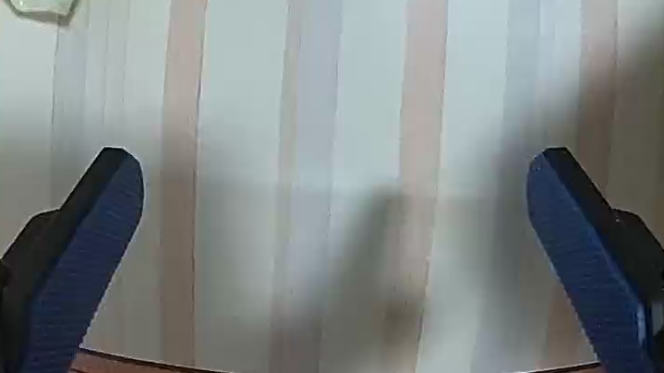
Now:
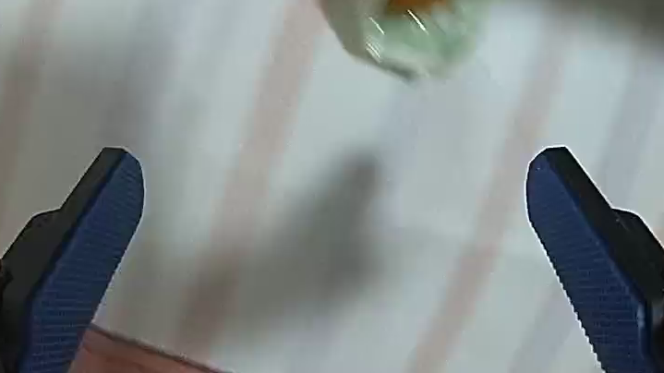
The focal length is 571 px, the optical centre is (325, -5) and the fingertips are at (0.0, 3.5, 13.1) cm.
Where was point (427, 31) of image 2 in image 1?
out of view
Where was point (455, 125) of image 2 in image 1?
[112, 53]
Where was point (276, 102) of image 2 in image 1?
out of view
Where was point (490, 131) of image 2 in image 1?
[146, 52]
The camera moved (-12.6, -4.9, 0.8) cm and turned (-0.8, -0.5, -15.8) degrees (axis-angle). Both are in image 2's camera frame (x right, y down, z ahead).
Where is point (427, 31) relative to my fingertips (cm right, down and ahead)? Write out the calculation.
Match in image 1: out of view, so can't triangulate
Depth by eye ≈ 19.1 cm
Right of the camera = (x - centre x) * depth / focal length = (427 - 325) * 19.1 / 571 = 3.4 cm
Down from the camera = (y - centre y) * depth / focal length = (31 - (-5)) * 19.1 / 571 = 1.2 cm
Offset = (right, down, depth) - fingertips = (3.4, 1.2, 19.1) - (0.0, 3.5, 13.1) = (3.4, -2.3, 6.0) cm
Would the fingertips close on that exact spot? no
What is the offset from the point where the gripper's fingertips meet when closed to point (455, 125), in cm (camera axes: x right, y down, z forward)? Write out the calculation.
Match in image 1: (112, 53)
Lens distortion: small
Without the rotation = (112, 53) rotated by (0.8, 0.5, 15.8) degrees = (111, -14)
Shift in x = 111 - 455 = -344 px
Pixels from centre = 111 - 325 = -214 px
Depth = (focal length * move right - pixels from centre * move ahead) / shift = (571 * (-12.6) - (-214) * 0.8) / (-344) = (-7194.6 - (-171.2)) / (-344) = -7023.4 / (-344) = 20.4 cm
Right of the camera ≈ 4.8 cm
Down from the camera ≈ 4.8 cm
Offset = (right, down, depth) - fingertips = (4.8, 4.8, 20.4) - (0.0, 3.5, 13.1) = (4.8, 1.3, 7.3) cm
Would the fingertips close on that exact spot? no
